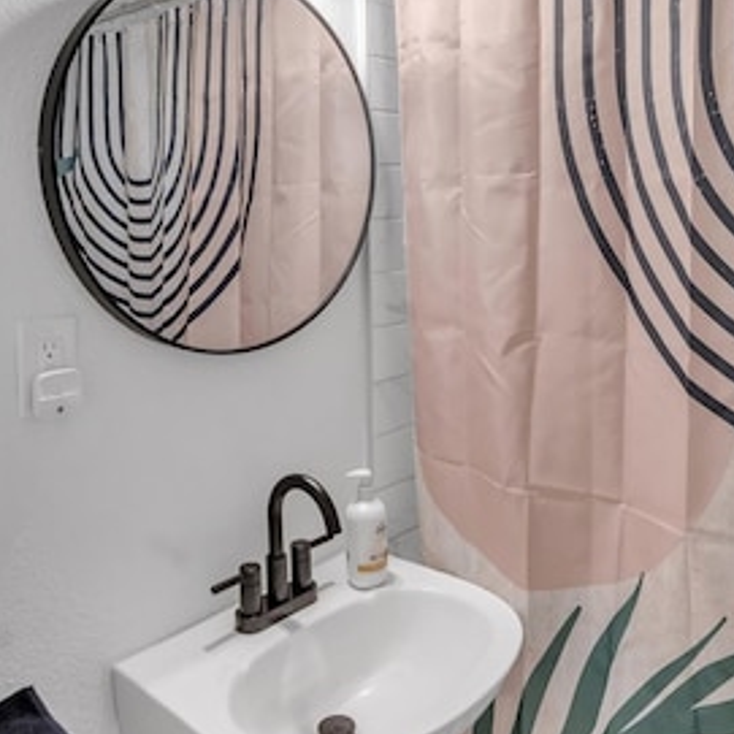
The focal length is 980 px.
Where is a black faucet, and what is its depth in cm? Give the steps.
Location: (280, 578)
Opposite edges: (250, 632), (315, 478)
Size in pixels = sqrt((315 - 250)^2 + (632 - 478)^2) = 167 px
Actual size: about 21.9 cm
Depth = focal length * actual size / size in pixels = 980 * 21.9 / 167 = 128.5 cm
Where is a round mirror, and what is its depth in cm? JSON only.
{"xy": [207, 155], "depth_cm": 124.5}
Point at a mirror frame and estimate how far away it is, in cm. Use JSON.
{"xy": [52, 155], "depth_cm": 109.1}
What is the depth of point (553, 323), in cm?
135.3
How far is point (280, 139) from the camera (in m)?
1.341
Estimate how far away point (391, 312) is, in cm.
155.9
